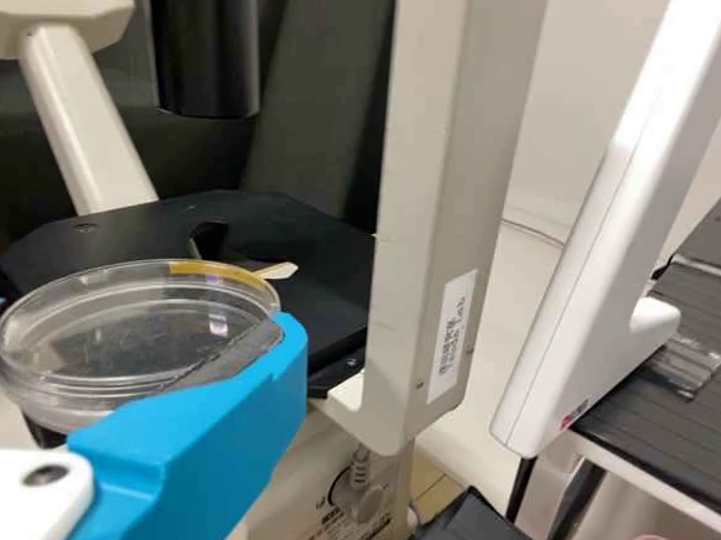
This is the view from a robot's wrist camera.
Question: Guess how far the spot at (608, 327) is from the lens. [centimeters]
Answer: 20.1

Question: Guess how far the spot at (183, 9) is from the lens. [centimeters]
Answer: 23.7

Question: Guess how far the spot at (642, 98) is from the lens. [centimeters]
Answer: 17.4

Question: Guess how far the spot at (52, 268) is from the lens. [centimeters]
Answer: 25.2

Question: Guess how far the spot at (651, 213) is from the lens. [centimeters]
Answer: 18.2

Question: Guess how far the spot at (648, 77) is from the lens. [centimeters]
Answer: 17.4

